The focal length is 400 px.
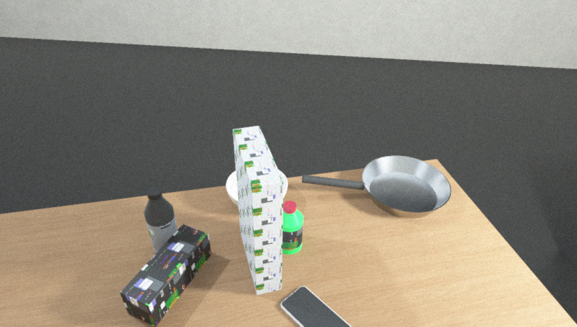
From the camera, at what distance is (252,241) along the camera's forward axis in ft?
2.62

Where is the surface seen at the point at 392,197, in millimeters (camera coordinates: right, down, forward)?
(287, 93, 1117)

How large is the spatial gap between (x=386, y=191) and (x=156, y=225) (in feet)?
2.04

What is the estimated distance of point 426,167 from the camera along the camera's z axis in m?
1.18

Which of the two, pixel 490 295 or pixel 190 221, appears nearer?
pixel 490 295

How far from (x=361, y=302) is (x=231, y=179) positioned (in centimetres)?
45.9

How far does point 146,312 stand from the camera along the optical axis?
778 mm

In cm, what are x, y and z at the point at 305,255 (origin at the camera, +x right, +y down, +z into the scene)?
(4.1, 21.6, 95.5)

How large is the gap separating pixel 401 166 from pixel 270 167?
605mm

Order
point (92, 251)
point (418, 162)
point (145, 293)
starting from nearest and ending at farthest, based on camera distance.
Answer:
point (145, 293)
point (92, 251)
point (418, 162)

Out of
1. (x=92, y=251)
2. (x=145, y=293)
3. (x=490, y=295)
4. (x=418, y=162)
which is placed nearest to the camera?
(x=145, y=293)

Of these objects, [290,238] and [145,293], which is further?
[290,238]

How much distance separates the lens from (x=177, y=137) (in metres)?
2.40

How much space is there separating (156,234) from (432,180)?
2.493 feet

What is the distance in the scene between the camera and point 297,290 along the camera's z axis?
86.7 cm

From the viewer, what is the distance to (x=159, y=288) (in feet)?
2.59

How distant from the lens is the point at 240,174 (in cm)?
81.2

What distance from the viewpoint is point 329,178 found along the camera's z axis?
1083 mm

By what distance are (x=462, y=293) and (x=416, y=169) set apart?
0.41m

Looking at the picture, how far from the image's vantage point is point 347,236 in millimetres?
1003

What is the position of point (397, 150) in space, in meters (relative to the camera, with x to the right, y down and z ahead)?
(0.630, -0.077, 2.345)

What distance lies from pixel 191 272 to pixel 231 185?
0.27m

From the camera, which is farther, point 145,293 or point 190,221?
point 190,221
